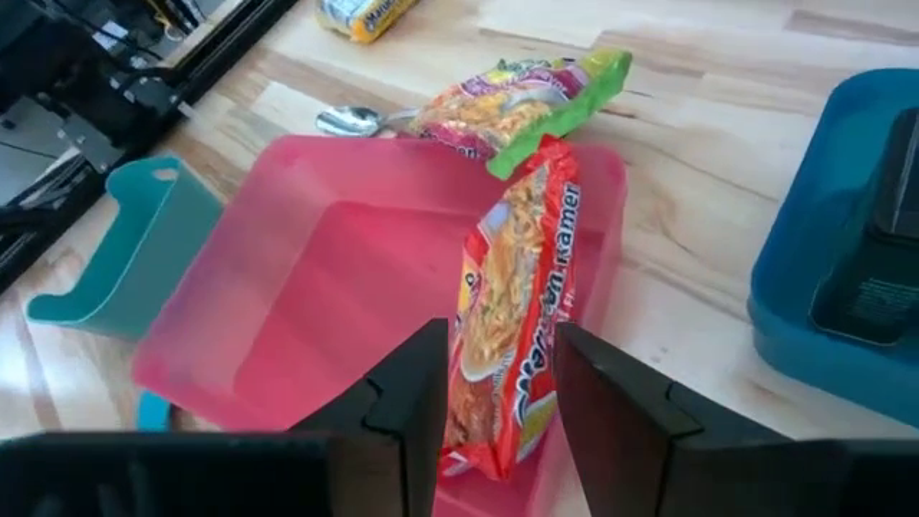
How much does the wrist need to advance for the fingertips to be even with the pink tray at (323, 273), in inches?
About 9.0 inches.
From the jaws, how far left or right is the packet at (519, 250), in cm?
Looks like 1.3 centimeters right.
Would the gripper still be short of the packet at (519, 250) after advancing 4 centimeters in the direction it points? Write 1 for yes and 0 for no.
1
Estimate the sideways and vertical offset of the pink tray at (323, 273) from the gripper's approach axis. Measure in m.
Move 0.113 meters left and 0.076 meters down.
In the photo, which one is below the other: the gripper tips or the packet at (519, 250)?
In the photo, the gripper tips are below the packet at (519, 250).
